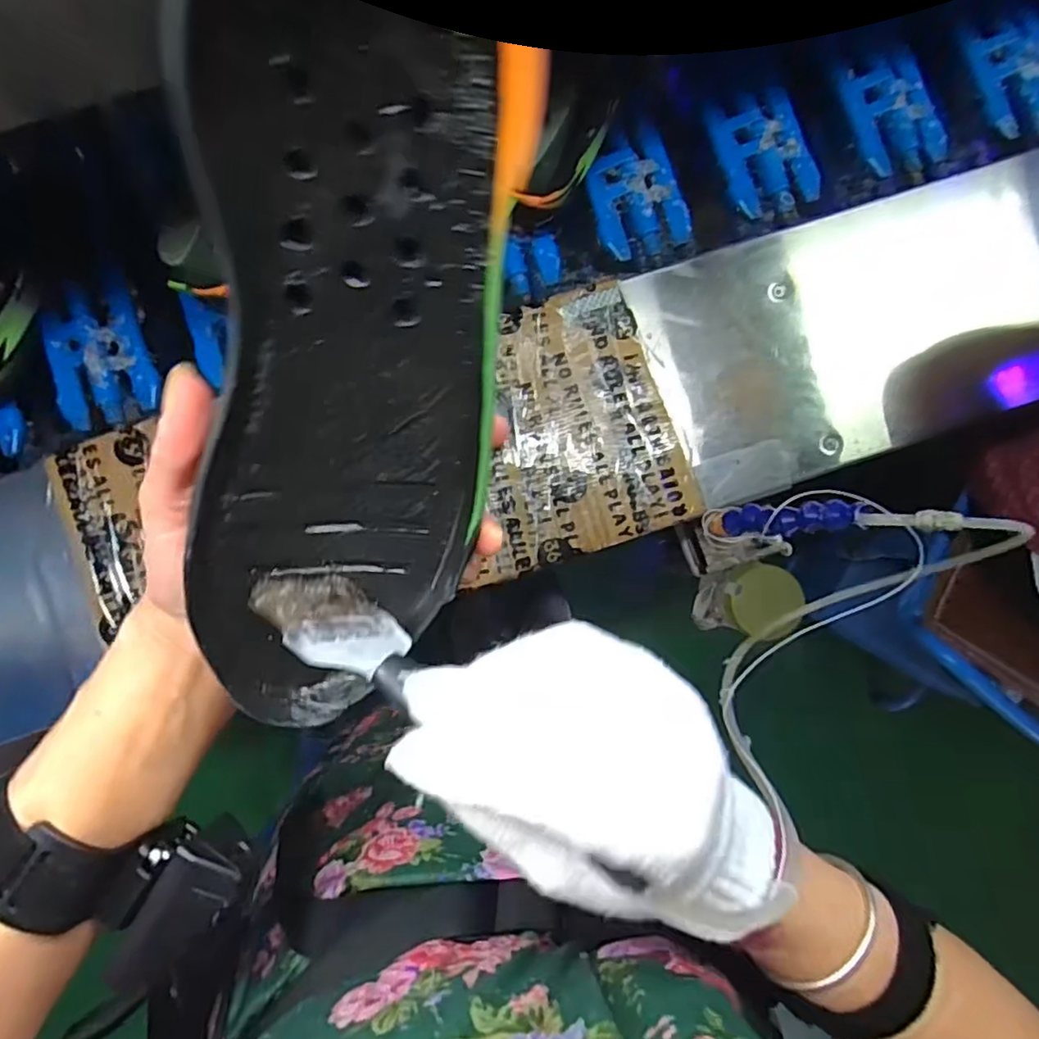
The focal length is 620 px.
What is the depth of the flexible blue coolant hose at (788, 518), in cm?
52.7
